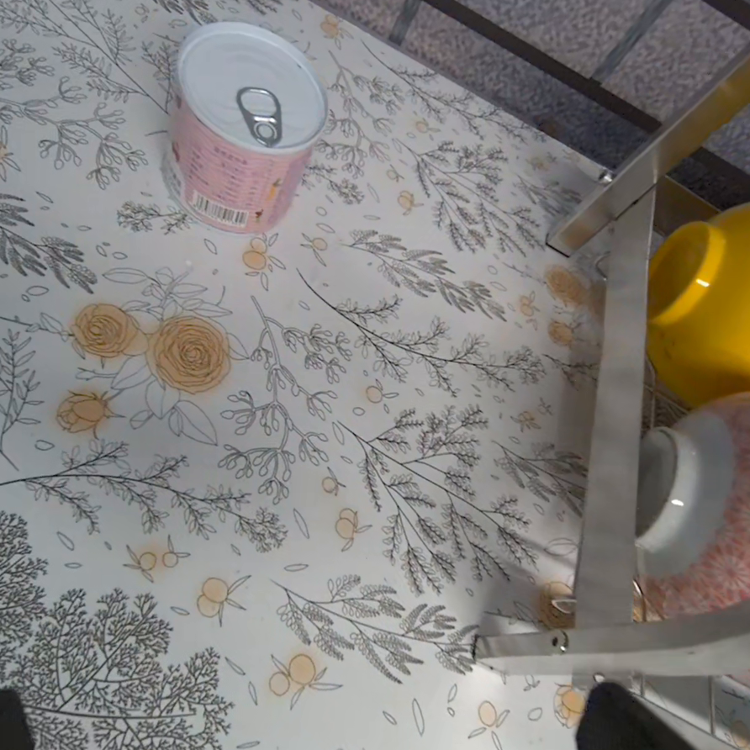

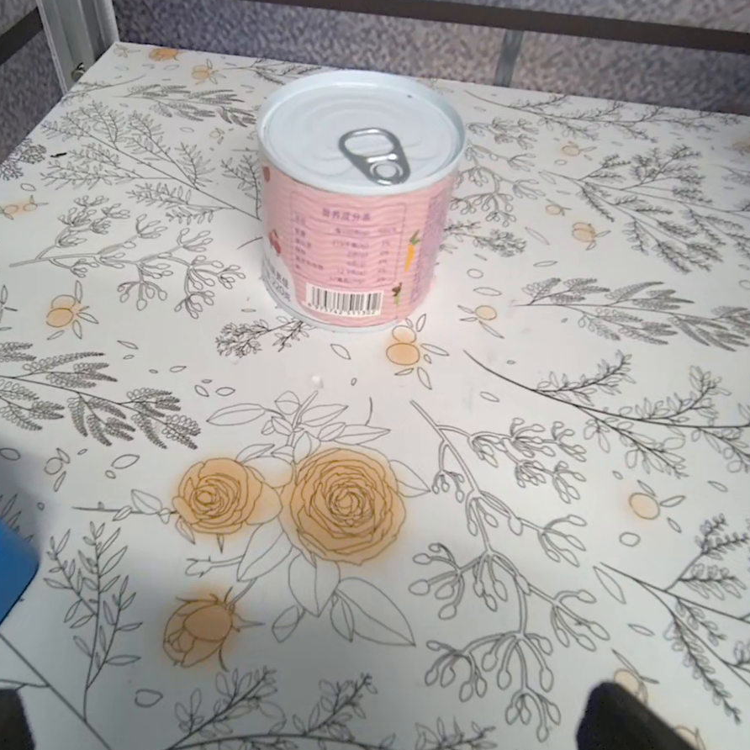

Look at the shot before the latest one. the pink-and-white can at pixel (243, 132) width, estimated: 2.6 inches
